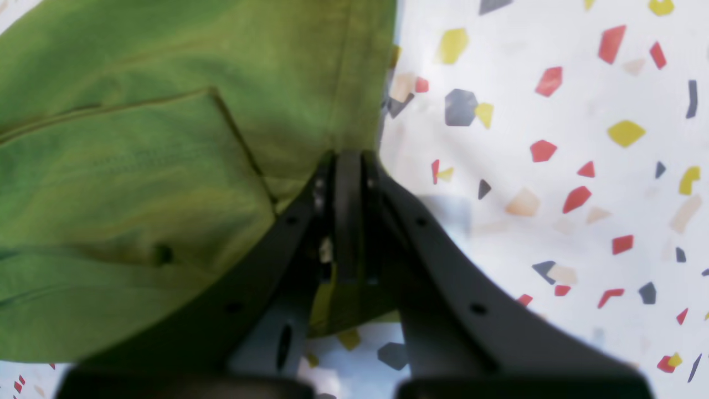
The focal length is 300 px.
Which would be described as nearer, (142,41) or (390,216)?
(390,216)

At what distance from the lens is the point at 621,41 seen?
109 millimetres

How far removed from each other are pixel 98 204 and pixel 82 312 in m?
0.053

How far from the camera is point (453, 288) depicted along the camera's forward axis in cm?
6.2

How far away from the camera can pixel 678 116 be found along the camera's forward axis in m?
0.112

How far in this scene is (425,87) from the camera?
0.117 metres

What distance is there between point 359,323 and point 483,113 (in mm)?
97

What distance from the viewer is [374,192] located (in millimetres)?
94

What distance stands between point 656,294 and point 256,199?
0.560ft

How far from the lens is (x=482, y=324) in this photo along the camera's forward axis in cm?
5.4

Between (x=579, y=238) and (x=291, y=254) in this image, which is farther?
(x=579, y=238)

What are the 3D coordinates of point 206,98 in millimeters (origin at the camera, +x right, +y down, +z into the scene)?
(-55, -37, 112)

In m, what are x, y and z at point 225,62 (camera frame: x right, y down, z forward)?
(-0.047, -0.049, 0.109)

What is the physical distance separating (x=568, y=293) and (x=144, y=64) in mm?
192

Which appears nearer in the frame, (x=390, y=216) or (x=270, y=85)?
(x=390, y=216)

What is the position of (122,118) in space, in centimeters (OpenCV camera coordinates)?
(-8.9, -3.1, 11.5)

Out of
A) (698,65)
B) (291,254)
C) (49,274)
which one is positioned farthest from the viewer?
(49,274)

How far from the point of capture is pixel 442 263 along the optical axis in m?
0.069

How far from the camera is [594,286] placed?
0.127 metres

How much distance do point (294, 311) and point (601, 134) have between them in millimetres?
128

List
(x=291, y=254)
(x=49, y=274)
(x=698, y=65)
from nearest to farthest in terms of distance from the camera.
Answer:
(x=291, y=254)
(x=698, y=65)
(x=49, y=274)

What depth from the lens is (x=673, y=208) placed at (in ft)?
0.390

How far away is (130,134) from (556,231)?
0.174m
